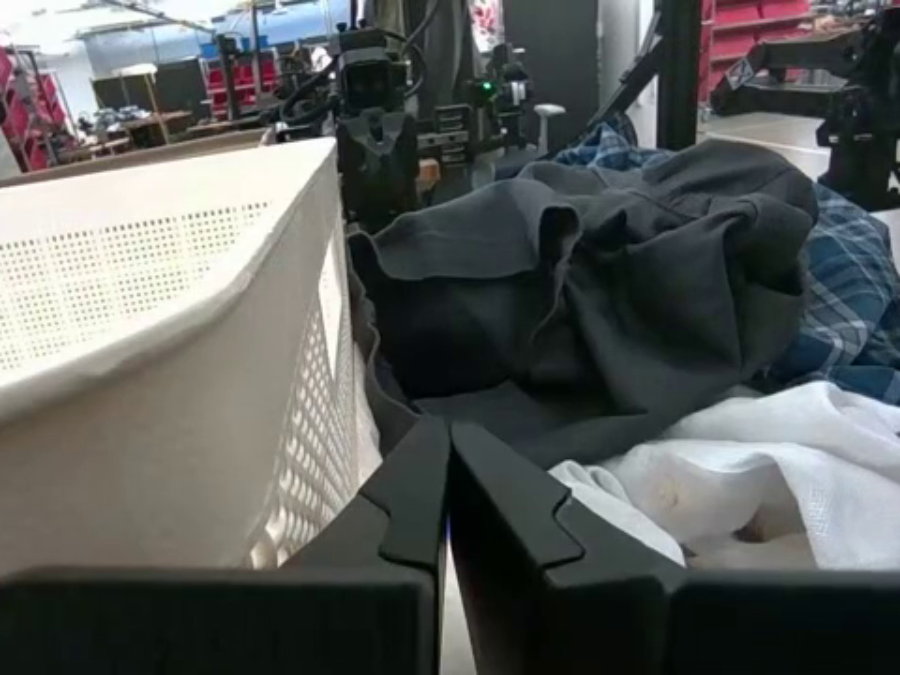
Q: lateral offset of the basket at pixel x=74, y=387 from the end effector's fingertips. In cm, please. Left by 4.7 centimeters
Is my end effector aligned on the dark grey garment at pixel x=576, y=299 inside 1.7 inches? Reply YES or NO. NO
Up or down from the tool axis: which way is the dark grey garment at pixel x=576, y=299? Down
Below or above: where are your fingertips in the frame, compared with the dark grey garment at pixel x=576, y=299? Below
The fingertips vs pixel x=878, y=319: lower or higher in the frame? Lower
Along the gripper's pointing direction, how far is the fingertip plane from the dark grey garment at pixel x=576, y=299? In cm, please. 23.2 centimeters
